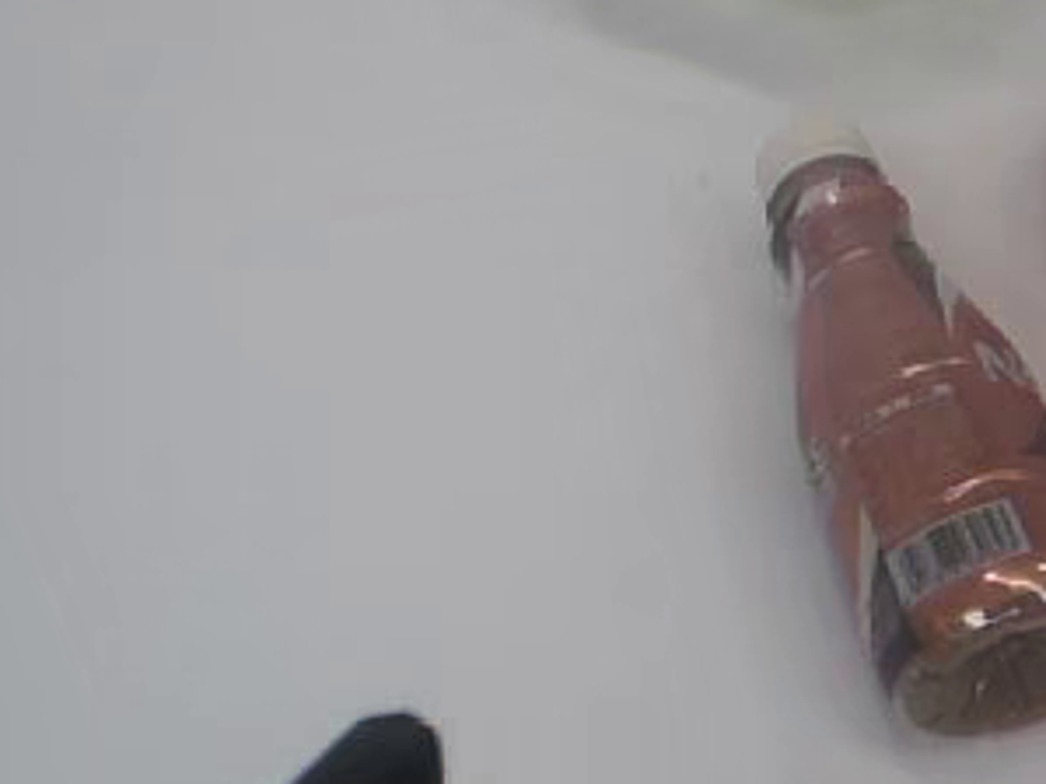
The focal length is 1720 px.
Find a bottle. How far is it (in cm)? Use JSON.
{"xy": [942, 442], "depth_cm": 36.8}
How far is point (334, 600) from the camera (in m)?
0.403
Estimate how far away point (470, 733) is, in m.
0.383
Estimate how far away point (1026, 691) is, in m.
0.372
